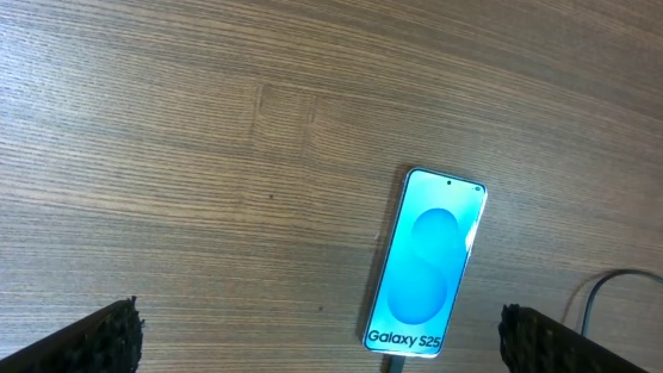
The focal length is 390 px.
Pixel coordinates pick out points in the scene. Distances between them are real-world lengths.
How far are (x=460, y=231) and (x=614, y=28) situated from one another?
221 mm

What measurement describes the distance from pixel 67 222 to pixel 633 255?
0.479 metres

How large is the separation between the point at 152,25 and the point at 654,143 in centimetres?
43.2

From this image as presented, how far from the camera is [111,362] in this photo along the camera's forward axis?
82 millimetres

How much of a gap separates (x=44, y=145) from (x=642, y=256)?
1.662ft

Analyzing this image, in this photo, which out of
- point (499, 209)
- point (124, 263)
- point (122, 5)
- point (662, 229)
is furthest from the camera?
point (662, 229)

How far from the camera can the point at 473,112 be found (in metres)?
0.302

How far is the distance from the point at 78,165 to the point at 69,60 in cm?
6.2

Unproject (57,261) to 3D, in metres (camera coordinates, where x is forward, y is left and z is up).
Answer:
(0.238, 0.171, -0.047)

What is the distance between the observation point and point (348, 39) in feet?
0.877

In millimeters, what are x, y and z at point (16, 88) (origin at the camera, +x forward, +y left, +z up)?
(219, 182, 56)

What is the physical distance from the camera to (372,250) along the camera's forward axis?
0.295 metres

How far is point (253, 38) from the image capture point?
251mm

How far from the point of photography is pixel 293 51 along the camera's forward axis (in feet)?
0.848

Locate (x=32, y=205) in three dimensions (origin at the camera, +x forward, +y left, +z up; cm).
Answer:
(23.0, 18.1, -1.2)

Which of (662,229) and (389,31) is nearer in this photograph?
(389,31)

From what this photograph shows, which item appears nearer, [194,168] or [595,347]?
[595,347]

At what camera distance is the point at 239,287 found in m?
0.272

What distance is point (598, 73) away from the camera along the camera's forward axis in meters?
0.329

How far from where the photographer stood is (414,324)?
30.5 cm

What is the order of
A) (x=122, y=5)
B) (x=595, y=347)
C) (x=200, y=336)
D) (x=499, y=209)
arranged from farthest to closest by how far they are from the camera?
(x=499, y=209) → (x=200, y=336) → (x=122, y=5) → (x=595, y=347)

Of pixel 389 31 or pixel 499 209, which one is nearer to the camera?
pixel 389 31

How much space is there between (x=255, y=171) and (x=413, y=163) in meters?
0.118
